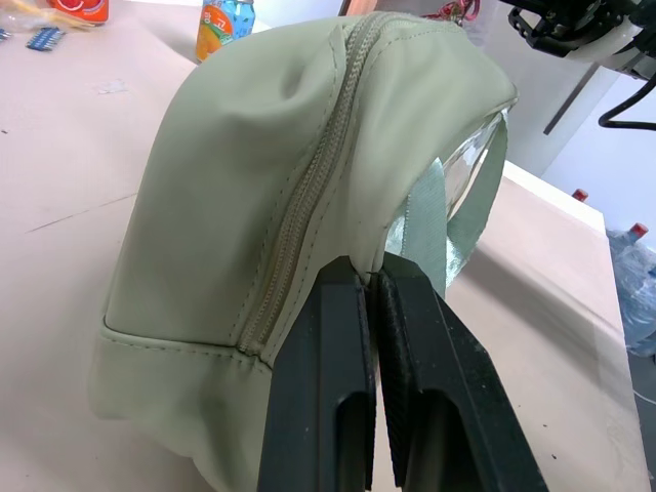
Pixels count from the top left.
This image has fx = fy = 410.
* **further back: the spot at (87, 59) or the zipper near (306, 216):** The spot at (87, 59)
* **estimated depth of the spot at (54, 47):** 0.402 meters
* **Euclidean distance the spot at (242, 135) to the zipper near (306, 216):** 0.027 meters
* **estimated depth of the spot at (242, 135):** 0.104 meters
